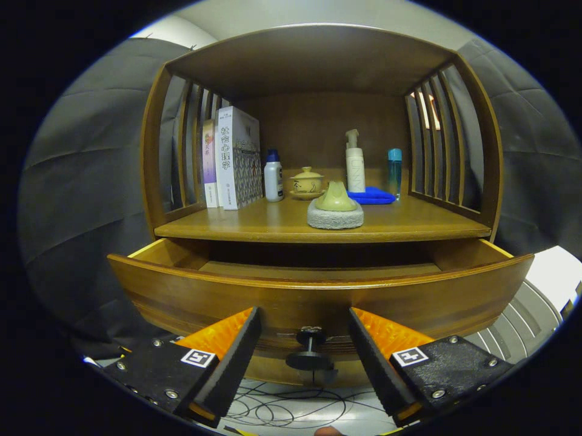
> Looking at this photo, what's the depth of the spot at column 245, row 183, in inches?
16.7 in
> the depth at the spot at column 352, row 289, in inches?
4.8 in
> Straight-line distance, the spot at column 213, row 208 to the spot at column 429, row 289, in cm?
42.2 cm
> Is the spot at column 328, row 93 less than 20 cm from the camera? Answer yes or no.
no
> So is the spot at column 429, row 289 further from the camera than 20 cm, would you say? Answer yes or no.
no
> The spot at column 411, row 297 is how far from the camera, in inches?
4.6 in
